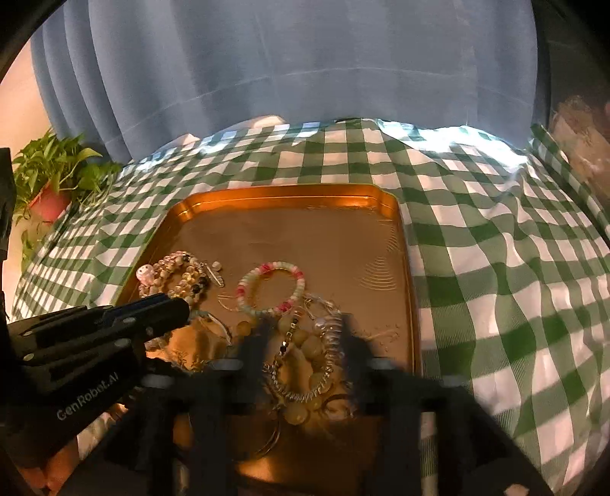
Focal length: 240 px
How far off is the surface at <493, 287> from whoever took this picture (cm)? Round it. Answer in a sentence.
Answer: Looking through the camera, the surface at <493, 287> is about 13cm away.
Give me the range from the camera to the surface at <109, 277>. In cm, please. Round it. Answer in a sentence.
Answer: From where the picture was taken, the surface at <109, 277> is about 21cm away.
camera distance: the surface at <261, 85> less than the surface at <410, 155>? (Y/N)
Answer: N
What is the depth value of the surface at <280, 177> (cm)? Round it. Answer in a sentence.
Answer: The surface at <280, 177> is at a depth of 28cm.
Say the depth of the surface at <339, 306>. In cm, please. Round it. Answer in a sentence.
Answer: From where the picture was taken, the surface at <339, 306> is about 16cm away.
